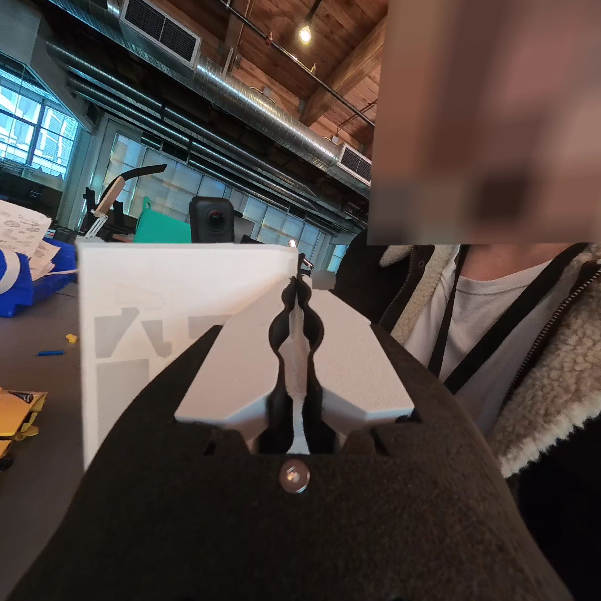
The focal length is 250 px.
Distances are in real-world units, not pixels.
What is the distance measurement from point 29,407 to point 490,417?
36.4 cm

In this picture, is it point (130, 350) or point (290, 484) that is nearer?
point (290, 484)

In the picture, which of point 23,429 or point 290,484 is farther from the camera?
point 23,429

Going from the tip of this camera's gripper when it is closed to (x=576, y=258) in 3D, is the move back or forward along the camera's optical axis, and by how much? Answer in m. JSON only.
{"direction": "forward", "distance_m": 0.057}

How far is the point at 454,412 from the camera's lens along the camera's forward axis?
6.6cm

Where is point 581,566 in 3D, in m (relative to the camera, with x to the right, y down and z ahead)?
(0.170, 0.161, 0.152)

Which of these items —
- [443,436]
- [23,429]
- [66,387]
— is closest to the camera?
[443,436]

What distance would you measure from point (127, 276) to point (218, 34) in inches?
183.82

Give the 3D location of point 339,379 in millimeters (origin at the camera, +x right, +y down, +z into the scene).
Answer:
(11, 23, 74)

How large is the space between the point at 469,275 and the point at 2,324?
617 mm

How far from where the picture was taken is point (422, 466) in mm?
54

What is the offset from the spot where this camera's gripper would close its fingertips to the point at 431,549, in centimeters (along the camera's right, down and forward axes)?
(2.1, 5.5, -11.2)

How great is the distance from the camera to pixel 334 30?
2.694 m

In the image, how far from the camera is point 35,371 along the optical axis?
28.8 cm

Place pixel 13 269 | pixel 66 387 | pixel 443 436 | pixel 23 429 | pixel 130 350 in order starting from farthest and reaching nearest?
pixel 13 269
pixel 66 387
pixel 23 429
pixel 130 350
pixel 443 436

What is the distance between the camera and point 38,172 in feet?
16.300

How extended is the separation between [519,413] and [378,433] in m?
0.192

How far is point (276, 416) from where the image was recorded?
0.073 meters

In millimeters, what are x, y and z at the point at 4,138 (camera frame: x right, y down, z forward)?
(-5248, -2869, 4466)

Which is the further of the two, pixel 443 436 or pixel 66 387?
pixel 66 387

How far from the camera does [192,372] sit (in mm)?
76

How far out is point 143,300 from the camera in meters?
0.122

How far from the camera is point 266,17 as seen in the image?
279.0cm

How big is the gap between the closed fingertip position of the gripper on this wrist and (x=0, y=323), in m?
0.471

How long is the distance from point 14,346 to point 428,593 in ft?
1.541

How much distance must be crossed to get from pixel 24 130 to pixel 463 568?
767.9 centimetres

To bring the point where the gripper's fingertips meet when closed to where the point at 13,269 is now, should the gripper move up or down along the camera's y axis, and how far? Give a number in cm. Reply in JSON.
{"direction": "up", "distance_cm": 2.8}
